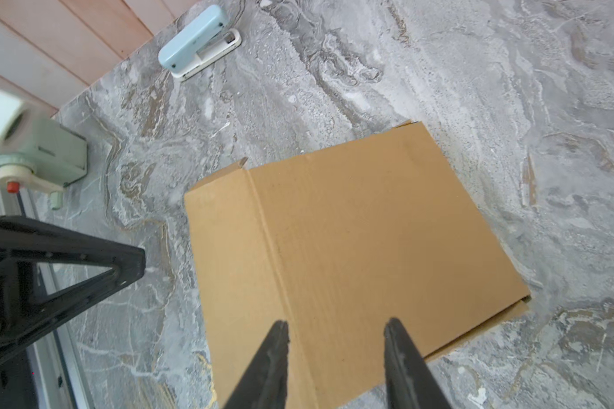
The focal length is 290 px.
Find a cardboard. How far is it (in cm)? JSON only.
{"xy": [339, 237], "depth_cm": 19.5}
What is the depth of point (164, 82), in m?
0.42
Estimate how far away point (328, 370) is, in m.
0.16
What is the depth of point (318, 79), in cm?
36.8
